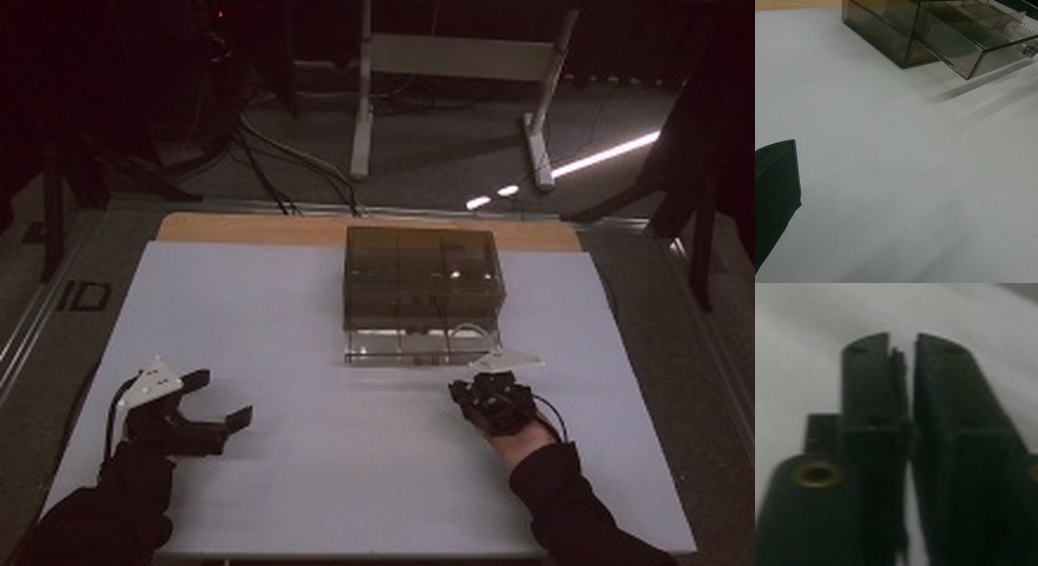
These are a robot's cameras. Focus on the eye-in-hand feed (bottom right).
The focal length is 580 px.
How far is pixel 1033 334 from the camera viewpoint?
0.515ft

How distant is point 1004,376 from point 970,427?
0.259ft

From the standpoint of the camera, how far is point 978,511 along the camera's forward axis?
7.7 centimetres

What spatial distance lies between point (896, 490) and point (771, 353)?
0.283 ft

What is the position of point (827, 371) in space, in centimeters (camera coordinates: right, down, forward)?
(-1.8, -1.4, 15.0)

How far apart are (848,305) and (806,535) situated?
107 millimetres

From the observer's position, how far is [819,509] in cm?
6.4

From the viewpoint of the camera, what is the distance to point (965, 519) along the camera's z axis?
77 mm

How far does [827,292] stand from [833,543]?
11.1 cm

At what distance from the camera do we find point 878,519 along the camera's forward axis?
75 millimetres

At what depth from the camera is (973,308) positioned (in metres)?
0.16

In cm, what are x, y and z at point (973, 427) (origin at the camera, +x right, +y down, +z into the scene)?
(1.0, 0.0, 7.7)

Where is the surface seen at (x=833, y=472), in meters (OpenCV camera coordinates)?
(-0.008, 0.006, 0.070)

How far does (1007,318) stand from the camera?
15.8 centimetres

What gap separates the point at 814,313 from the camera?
156mm

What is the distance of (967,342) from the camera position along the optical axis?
0.15 metres
